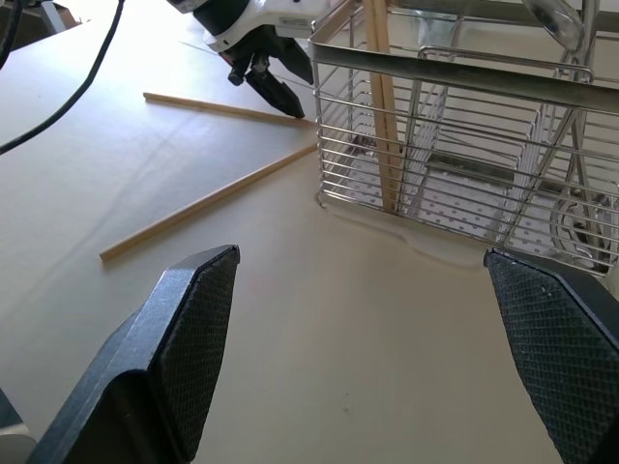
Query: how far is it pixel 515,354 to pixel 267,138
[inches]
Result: around 13.8 in
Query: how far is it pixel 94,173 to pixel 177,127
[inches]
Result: around 4.0 in
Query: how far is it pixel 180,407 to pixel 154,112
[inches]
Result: around 17.9 in
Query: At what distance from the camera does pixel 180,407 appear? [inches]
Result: around 2.5 in
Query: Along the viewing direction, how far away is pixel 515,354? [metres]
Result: around 0.086 m
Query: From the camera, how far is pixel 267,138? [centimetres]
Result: around 40.2 cm
